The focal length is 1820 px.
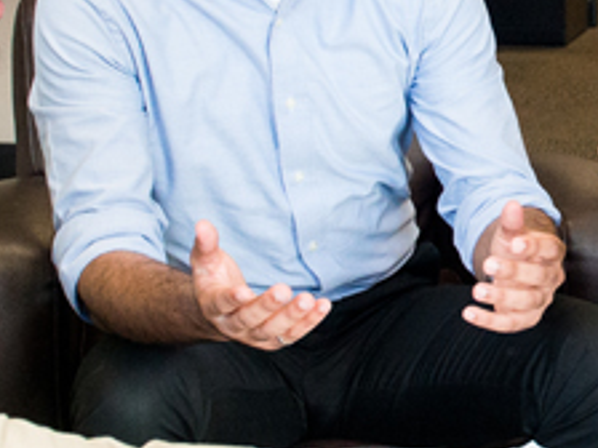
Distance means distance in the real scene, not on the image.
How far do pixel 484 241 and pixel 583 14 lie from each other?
5.77 meters

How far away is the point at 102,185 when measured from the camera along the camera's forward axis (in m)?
1.95

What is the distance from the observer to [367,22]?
6.78 ft

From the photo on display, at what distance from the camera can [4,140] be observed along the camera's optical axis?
4889mm

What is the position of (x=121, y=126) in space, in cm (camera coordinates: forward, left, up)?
(199, 19, 11)

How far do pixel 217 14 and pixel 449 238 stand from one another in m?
0.44

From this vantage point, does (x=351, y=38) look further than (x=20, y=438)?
Yes

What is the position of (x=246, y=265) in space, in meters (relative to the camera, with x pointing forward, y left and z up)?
(2.08, 0.06, -0.05)

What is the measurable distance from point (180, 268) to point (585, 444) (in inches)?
18.9

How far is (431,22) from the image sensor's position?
82.1 inches

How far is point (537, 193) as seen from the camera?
2043 millimetres

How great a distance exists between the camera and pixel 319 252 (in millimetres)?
2059

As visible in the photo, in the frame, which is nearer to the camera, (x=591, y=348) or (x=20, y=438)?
(x=20, y=438)

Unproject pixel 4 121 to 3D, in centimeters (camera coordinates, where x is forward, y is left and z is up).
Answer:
(489, 77, 27)

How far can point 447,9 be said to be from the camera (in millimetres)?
2090

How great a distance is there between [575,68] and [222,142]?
4808 mm

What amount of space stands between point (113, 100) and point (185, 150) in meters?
0.11

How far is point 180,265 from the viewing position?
2.07m

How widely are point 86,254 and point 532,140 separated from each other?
11.7ft

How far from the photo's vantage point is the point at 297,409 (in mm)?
1904
